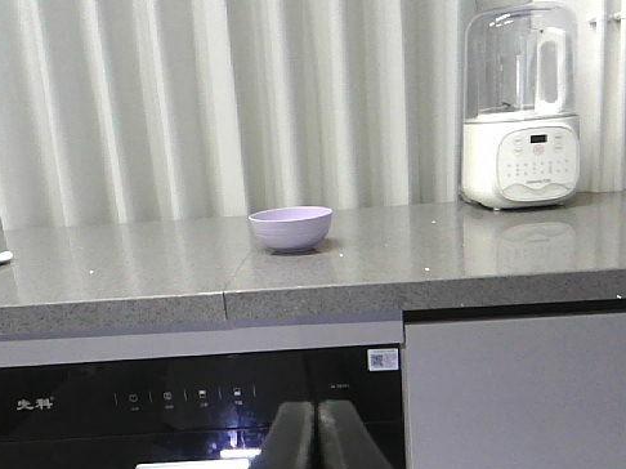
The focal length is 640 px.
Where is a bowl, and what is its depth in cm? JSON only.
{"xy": [296, 228], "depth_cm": 95.0}
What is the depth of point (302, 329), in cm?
82.3
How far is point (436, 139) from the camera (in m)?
1.395
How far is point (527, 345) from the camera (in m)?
0.823
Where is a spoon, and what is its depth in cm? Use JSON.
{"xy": [4, 257], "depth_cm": 107.6}
